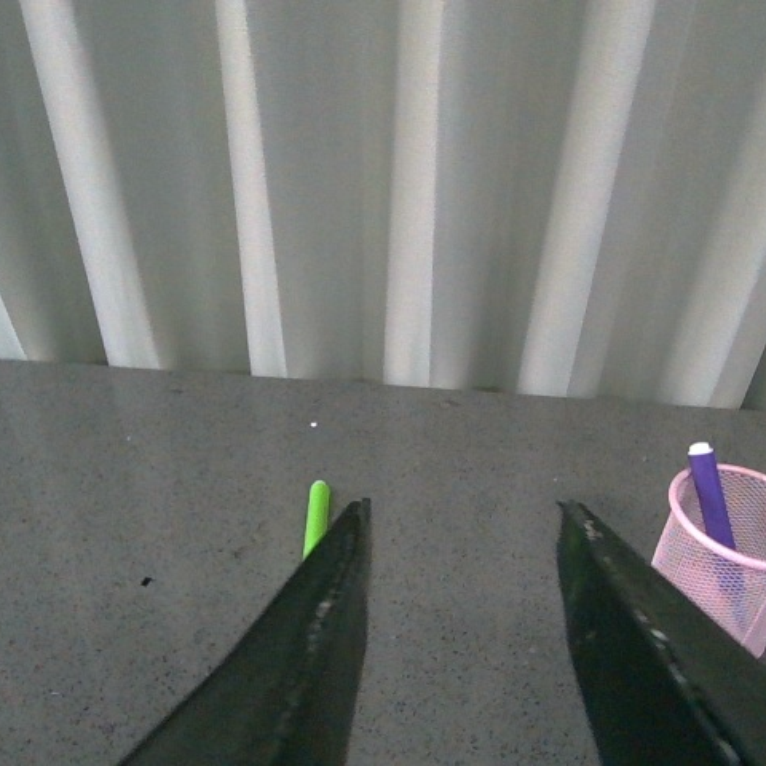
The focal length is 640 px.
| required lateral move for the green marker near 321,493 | left |
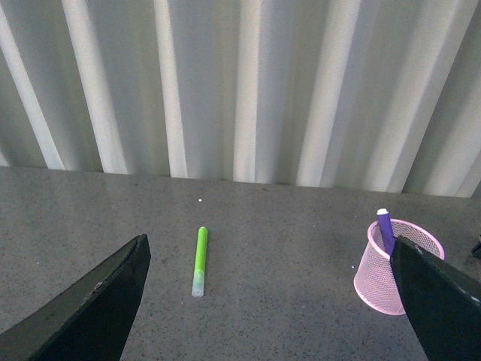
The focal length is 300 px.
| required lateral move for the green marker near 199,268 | left |
